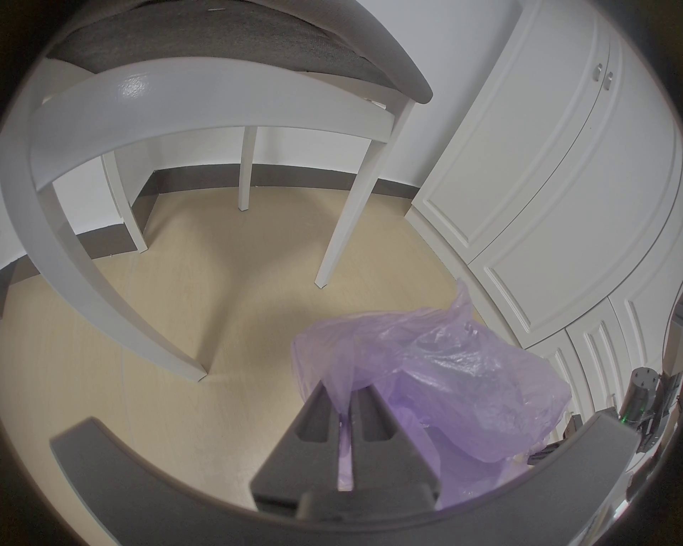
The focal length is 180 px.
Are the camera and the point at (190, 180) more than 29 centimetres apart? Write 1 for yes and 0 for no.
1
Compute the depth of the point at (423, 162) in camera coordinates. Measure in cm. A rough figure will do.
Roughly 90 centimetres.
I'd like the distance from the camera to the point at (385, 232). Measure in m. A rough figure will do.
Roughly 0.74 metres.
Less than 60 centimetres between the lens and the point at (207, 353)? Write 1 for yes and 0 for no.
1
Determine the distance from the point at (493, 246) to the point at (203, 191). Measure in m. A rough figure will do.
Roughly 1.07 metres.
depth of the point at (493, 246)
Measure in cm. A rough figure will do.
Roughly 55 centimetres.
